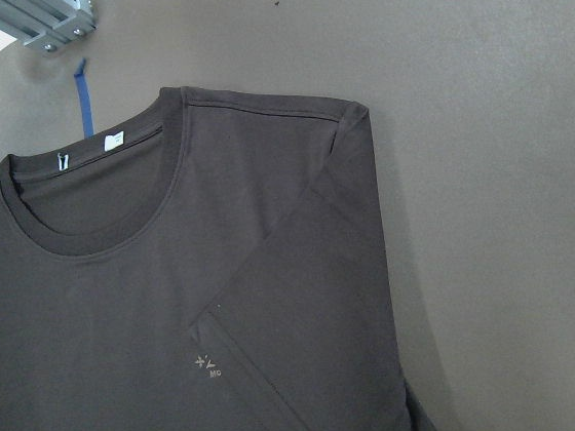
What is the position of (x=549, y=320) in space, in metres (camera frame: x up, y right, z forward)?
(-0.059, 0.146, 0.261)

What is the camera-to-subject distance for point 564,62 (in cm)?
27.6

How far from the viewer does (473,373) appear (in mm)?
272

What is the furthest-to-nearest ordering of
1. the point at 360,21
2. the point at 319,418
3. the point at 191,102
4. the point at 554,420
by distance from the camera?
1. the point at 191,102
2. the point at 360,21
3. the point at 319,418
4. the point at 554,420

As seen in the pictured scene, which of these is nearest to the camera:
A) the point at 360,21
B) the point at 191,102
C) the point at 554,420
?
the point at 554,420

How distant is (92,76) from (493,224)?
342 mm

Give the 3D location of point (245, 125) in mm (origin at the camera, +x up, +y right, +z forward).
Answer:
(66, -30, 349)

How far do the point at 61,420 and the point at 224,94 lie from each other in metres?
0.285

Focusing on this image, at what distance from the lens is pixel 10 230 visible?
1.394 feet

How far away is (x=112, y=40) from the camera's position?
40.8 centimetres

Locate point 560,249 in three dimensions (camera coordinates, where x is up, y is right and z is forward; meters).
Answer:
(-0.019, 0.153, 0.263)

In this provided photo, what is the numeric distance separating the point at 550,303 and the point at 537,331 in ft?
0.058

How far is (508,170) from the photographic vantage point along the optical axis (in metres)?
0.279

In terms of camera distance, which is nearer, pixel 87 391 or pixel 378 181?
pixel 378 181

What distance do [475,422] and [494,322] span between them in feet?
0.189

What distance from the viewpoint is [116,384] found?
36.1cm

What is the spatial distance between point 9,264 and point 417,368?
0.353m

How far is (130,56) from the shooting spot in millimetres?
399

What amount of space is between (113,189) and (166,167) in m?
0.053

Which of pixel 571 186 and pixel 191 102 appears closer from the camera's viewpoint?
pixel 571 186

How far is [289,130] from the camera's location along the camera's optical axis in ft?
1.102

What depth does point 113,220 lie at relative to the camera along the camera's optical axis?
384 mm
